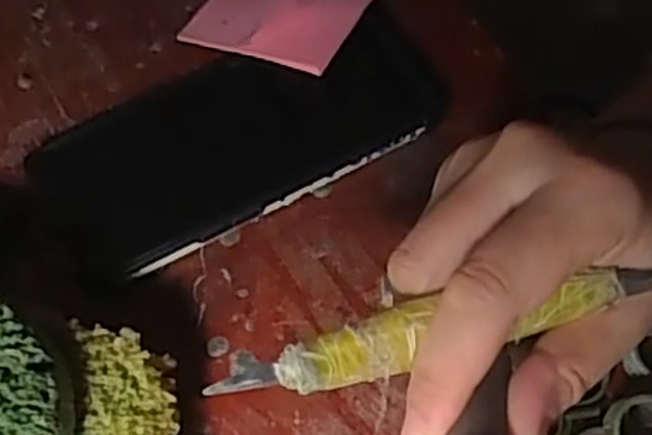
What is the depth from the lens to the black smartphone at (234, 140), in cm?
34.0
